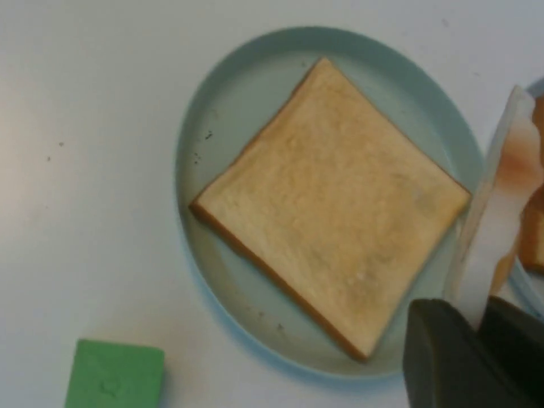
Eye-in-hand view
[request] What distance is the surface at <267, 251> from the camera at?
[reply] 24.6 cm from the camera.
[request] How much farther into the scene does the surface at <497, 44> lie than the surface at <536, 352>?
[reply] Roughly 28.1 cm.
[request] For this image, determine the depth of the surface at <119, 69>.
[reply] Estimated at 26.9 cm.
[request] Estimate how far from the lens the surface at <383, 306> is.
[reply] That's 26.0 cm.
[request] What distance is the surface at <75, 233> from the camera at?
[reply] 23.9 cm or so.
